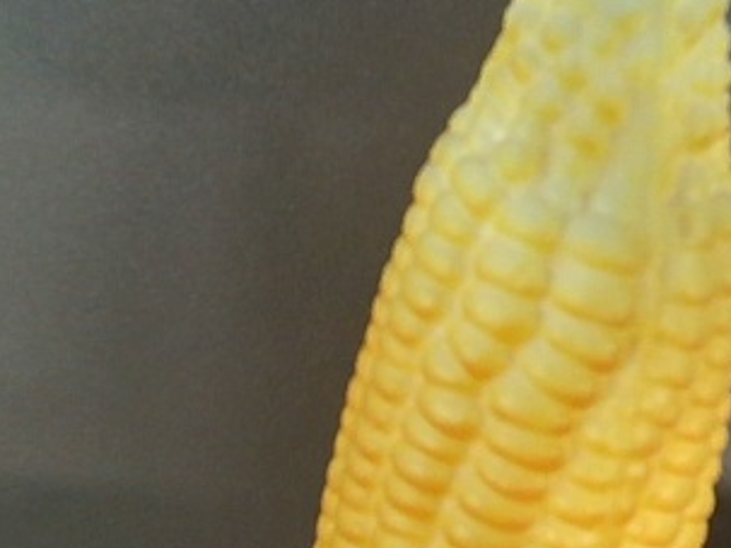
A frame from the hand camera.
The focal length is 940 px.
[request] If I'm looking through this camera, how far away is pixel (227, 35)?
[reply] 11.7 cm
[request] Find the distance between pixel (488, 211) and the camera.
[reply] 8.9 cm
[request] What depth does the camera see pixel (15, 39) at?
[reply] 12.2 cm
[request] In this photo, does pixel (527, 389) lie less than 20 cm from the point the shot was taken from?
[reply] Yep
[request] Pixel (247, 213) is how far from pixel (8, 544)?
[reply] 7.3 cm
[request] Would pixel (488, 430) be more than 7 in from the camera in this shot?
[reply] Nope
